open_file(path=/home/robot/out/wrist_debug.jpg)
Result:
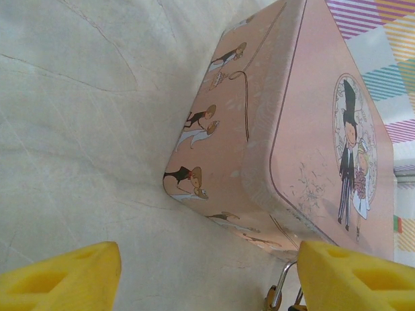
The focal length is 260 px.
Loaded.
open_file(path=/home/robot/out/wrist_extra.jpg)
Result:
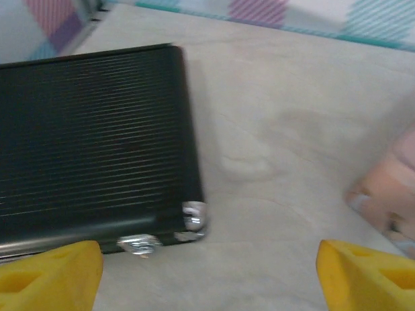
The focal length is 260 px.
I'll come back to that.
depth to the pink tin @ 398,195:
19.4 cm.
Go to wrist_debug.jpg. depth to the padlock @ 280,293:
23.9 cm.
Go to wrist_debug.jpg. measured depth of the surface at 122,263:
15.8 cm.
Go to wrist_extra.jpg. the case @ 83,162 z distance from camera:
20.7 cm.
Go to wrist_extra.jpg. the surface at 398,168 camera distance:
18.0 cm.
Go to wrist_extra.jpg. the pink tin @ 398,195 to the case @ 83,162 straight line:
24.1 cm.
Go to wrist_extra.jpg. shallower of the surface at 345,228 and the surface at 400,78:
The surface at 345,228.
